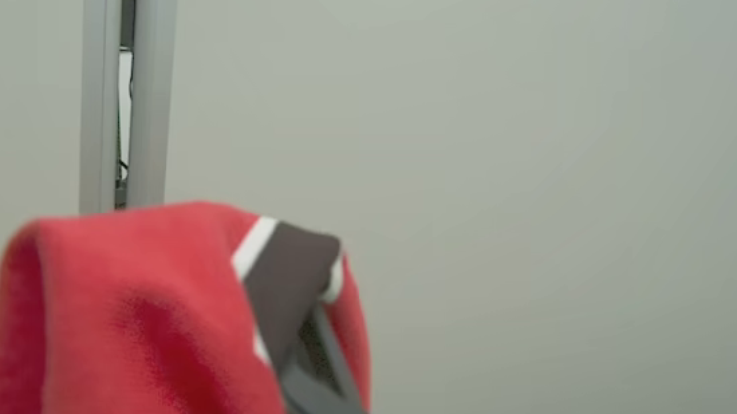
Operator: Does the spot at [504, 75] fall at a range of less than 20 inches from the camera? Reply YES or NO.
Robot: NO
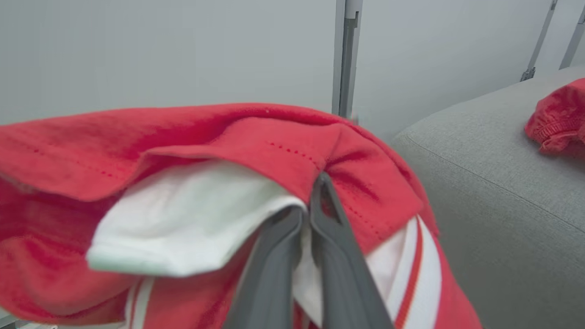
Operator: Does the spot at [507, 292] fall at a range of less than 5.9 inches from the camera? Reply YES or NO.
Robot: NO
